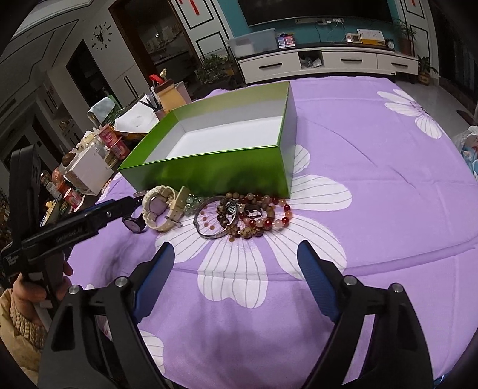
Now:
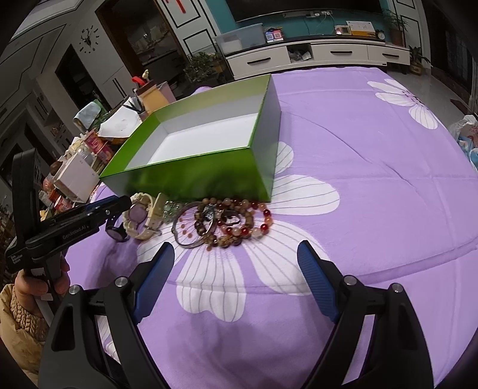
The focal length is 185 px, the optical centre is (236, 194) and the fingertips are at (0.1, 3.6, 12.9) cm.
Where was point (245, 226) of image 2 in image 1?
[268, 218]
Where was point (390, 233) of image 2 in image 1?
[396, 229]
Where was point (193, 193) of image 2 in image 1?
[215, 188]
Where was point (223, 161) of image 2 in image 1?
[246, 158]
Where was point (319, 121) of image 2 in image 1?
[333, 128]
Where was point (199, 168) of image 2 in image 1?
[223, 163]
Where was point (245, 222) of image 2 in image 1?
[267, 215]
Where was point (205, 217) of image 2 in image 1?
[227, 210]
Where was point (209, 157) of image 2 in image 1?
[233, 154]
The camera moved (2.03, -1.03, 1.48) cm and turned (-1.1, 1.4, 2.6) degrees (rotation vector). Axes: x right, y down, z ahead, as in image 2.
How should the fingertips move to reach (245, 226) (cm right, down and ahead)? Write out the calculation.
Same point in image 1: (268, 218)
Lens distortion: small
With the camera's turn undone = (268, 218) rotated by (1.1, -1.4, -2.6) degrees = (264, 213)
Disparity in x = 264 − 245 = 19 px
Pixels from centre = 264 − 236 = 28 px
Depth = (focal length × move right − pixels from centre × move ahead) ÷ disparity = (185 × 2.03 − 28 × 1.48) ÷ 19 = (375.55 − 41.44) ÷ 19 = 334.11 ÷ 19 = 17.6 cm
Right of the camera = (x − centre x) × depth ÷ focal length = (245 − 236) × 17.6 ÷ 185 = 0.9 cm
Down from the camera = (y − centre y) × depth ÷ focal length = (226 − 194) × 17.6 ÷ 185 = 3.0 cm
Offset = (right, down, depth) − fingertips = (0.9, 3.0, 17.6) − (0.1, 3.6, 12.9) = (0.8, -0.6, 4.7) cm
Between the fingers? no
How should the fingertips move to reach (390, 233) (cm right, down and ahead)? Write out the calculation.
Same point in image 1: (396, 229)
Lens distortion: too large to triangulate
Estimated depth ≈ 12.1 cm
Right of the camera ≈ 14.1 cm
Down from the camera ≈ 3.5 cm
Offset = (right, down, depth) − fingertips = (14.1, 3.5, 12.1) − (0.1, 3.6, 12.9) = (14.0, -0.1, -0.8) cm
Between the fingers? no
